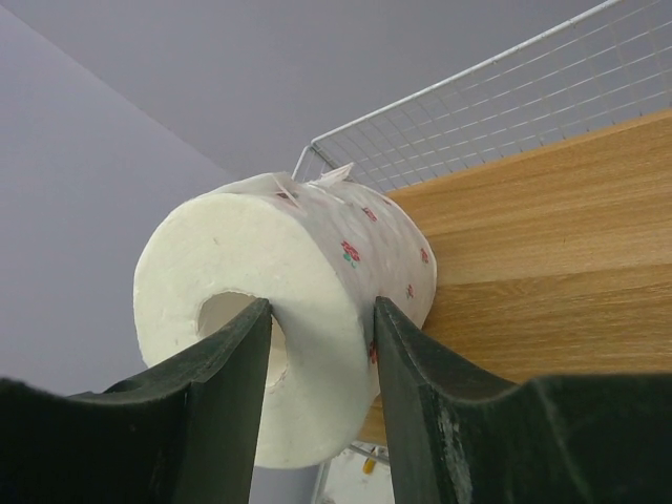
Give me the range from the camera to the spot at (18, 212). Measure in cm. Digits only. 53.7
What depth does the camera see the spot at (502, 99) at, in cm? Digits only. 24.2
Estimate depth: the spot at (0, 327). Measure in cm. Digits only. 50.3
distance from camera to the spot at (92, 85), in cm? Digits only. 63.9
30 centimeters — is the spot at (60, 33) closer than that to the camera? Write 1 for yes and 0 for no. 0
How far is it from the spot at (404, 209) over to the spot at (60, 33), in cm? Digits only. 60.8
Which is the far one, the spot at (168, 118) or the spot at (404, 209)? spot at (168, 118)
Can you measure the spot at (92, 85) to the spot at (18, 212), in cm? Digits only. 23.6
